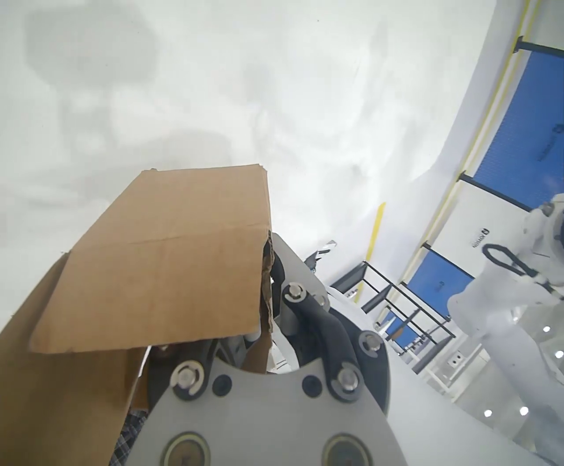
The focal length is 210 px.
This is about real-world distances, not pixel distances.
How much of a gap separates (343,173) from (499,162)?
3221 mm

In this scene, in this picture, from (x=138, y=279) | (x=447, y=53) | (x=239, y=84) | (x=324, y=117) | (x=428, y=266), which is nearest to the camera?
(x=138, y=279)

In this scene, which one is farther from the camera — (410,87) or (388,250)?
(388,250)

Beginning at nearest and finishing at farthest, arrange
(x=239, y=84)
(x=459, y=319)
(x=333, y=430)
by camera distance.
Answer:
(x=333, y=430)
(x=239, y=84)
(x=459, y=319)

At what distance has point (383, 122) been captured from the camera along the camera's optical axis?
1.015ft

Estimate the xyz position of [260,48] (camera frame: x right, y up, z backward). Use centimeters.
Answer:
(-0.7, 15.1, -16.2)

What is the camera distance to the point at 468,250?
3.038 m

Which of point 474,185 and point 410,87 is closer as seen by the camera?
point 410,87

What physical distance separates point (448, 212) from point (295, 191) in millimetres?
3873

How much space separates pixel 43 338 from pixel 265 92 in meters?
0.216

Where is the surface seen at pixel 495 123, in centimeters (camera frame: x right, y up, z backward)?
(245.8, 123.1, -207.1)

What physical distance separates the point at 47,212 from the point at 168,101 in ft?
0.402

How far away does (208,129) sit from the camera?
0.180m

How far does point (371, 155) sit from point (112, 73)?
351 mm

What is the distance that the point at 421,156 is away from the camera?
0.458m

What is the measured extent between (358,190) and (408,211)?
242.3 centimetres

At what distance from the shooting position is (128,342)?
0.057 meters

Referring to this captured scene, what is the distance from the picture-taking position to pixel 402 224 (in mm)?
2510

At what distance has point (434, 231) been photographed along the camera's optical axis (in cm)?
342.9

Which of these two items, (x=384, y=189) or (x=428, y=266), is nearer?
(x=384, y=189)

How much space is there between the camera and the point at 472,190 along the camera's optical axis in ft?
8.675

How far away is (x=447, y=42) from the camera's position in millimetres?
275

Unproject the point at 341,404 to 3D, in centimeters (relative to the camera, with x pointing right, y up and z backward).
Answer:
(1.8, -4.2, -5.1)
